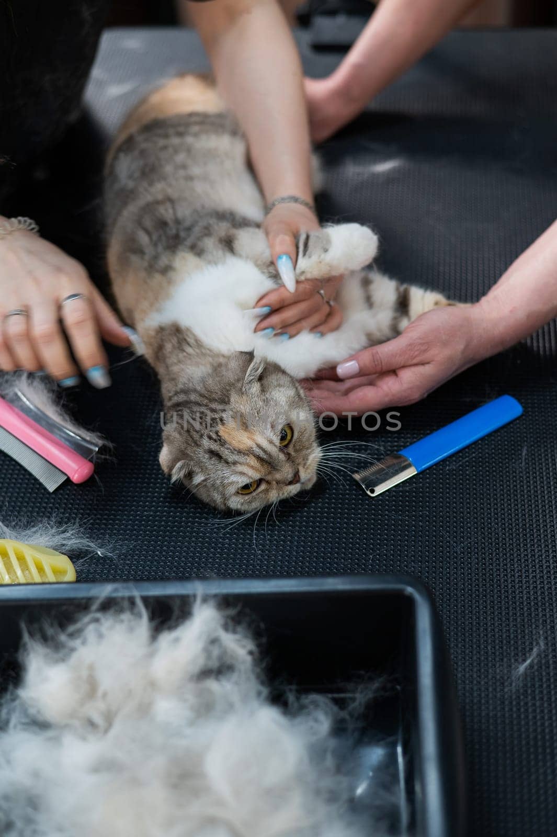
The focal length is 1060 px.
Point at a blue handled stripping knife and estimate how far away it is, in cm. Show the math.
Pixel: (438, 445)
Endpoints: (362, 485), (518, 402)
Apparent span = √((518 − 362)² + (485 − 402)²) = 177 px
True span ≈ 16.5 cm
Depth = focal length × true span ÷ apparent span = 1060 × 16.5 ÷ 177 = 98.8 cm
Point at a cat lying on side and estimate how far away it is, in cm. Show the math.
Pixel: (212, 293)
Endpoints: (166, 86), (290, 494)
Apparent span = √((290 − 166)² + (494 − 86)²) = 426 px
True span ≈ 43.1 cm
Depth = focal length × true span ÷ apparent span = 1060 × 43.1 ÷ 426 = 107.2 cm
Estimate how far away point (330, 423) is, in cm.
102.9
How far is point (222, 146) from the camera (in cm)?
122.2
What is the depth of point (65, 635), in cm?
77.1
